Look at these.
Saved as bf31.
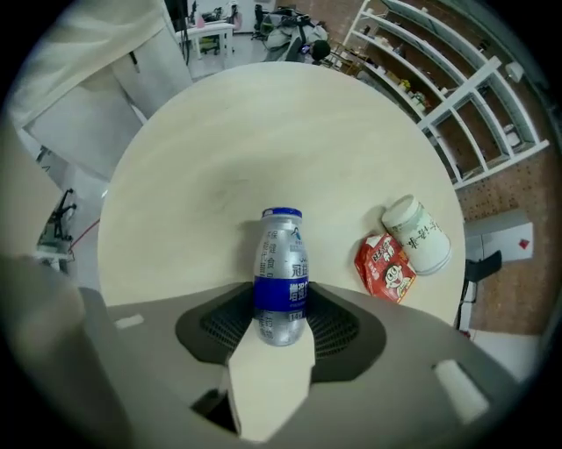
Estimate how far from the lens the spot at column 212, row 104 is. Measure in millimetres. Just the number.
174
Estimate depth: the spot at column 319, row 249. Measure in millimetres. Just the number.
157
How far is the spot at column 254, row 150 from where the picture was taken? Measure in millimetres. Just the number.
169
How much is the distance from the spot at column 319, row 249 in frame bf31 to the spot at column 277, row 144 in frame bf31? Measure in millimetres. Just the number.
154
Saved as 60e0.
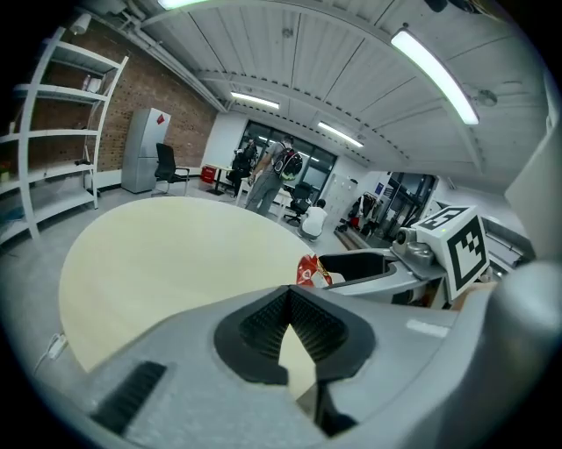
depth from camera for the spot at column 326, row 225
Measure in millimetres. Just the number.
4593
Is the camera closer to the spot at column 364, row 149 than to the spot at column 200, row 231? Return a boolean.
false
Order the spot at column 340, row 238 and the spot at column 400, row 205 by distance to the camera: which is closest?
spot at column 340, row 238
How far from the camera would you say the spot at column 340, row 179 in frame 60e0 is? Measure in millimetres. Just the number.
4131
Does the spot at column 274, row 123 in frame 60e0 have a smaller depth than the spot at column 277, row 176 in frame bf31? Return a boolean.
false
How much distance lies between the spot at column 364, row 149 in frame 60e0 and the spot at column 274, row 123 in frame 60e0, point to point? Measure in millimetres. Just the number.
3052
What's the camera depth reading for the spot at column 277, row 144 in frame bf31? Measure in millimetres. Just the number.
175
